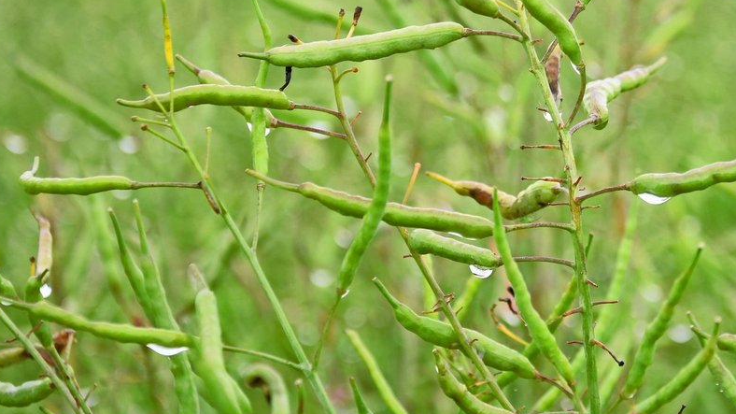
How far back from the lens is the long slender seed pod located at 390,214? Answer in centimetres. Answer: 31.3
